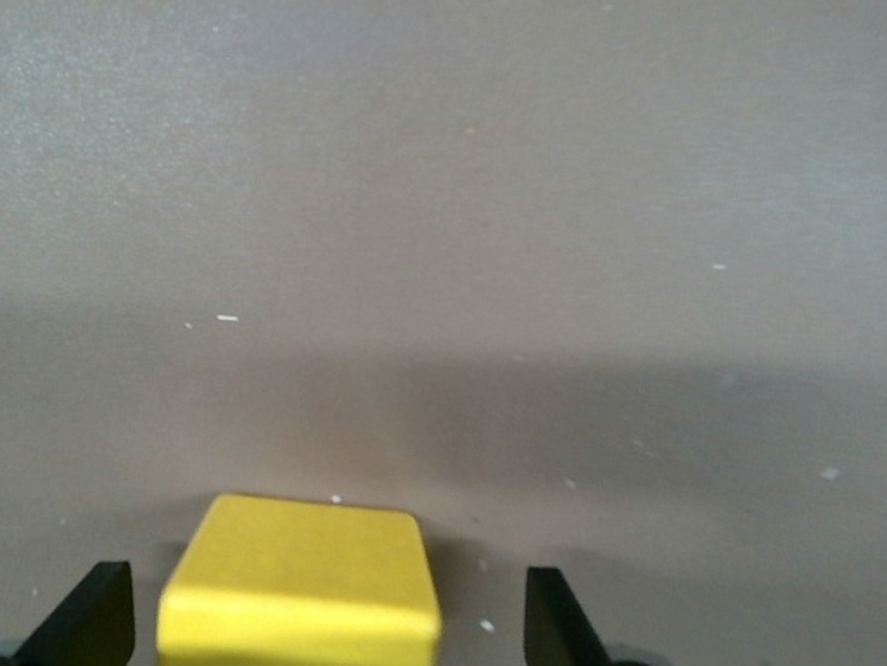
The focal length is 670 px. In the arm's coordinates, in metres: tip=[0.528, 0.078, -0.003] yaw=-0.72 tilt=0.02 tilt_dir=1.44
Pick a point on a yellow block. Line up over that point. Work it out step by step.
Yellow block: at (301, 614)
Spot straight below the gripper: (335, 583)
Gap right in the picture ≈ -0.003 m
Gap up in the picture ≈ 0.015 m, after correcting for the viewing angle (in raw pixels, the point is below the landing spot)
Picture right, in the arm's axes = (cos(yaw), sin(yaw)) = (cos(-0.72), sin(-0.72)) = (0.752, -0.659)
Picture up, in the arm's axes = (-sin(yaw), cos(yaw)) = (0.659, 0.752)
Move = gap right × picture right + gap up × picture up = -0.003 × (0.752, -0.659) + 0.015 × (0.659, 0.752) = (0.008, 0.013) m
New position = tip + move = (0.528, 0.078) + (0.008, 0.013) = (0.536, 0.091) m
Distance to move = √(0.008² + 0.013²) = 0.015 m
Lined up already (within 0.02 m)? 0.015 < 0.02, so yes
